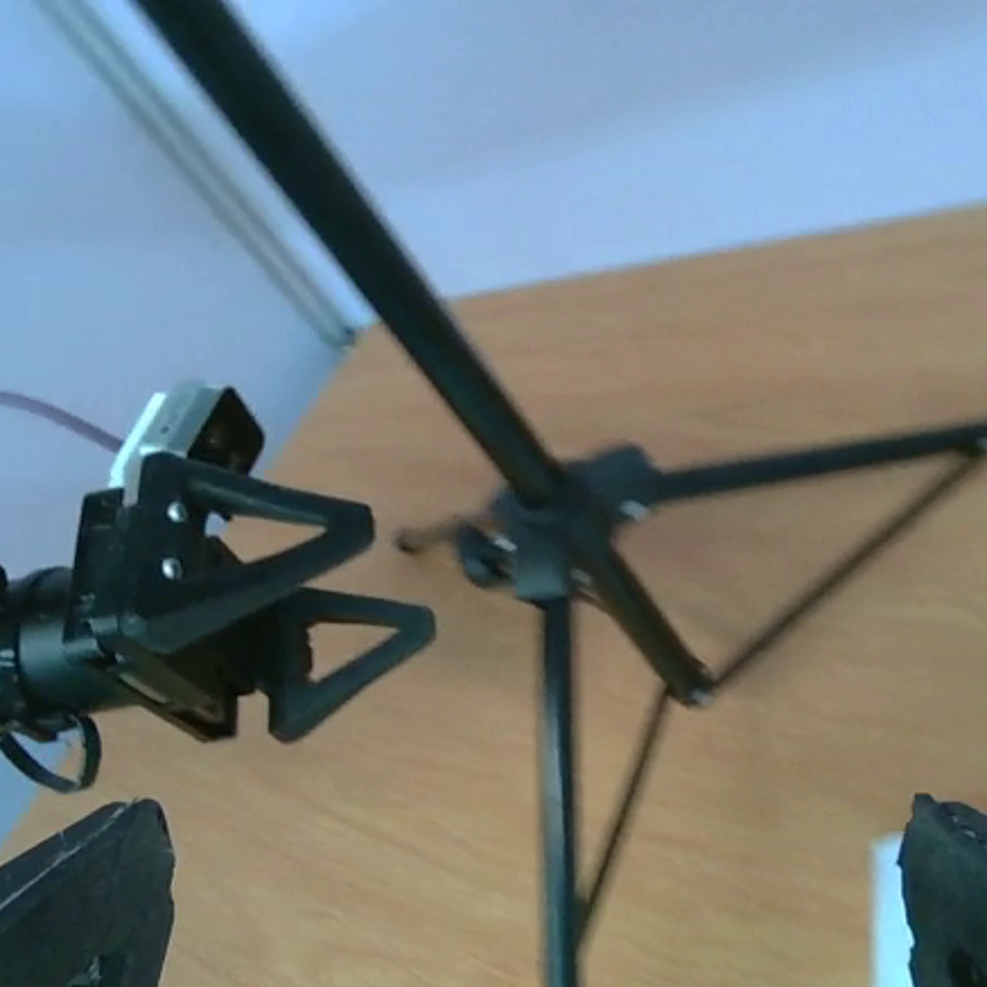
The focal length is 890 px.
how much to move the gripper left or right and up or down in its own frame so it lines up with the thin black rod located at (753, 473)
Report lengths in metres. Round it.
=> Right by 0.08 m, down by 0.05 m.
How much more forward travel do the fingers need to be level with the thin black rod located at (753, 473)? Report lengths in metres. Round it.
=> Roughly 0.23 m.
